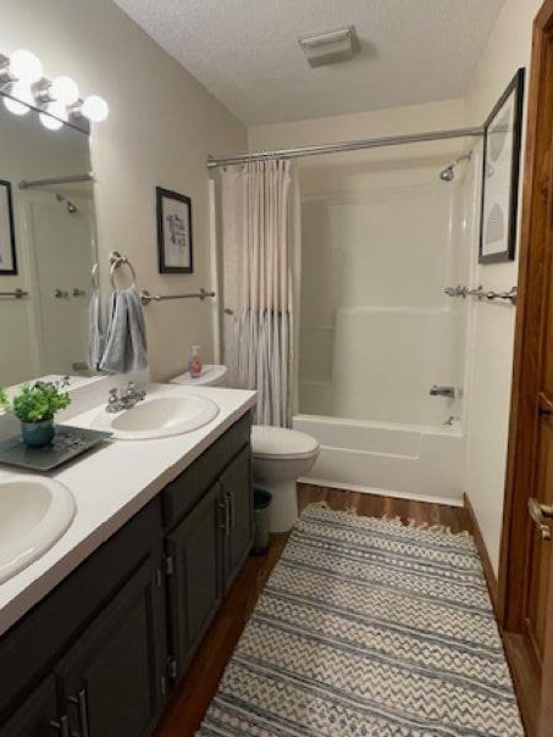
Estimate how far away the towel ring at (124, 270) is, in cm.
176.1
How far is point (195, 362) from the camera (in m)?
2.258
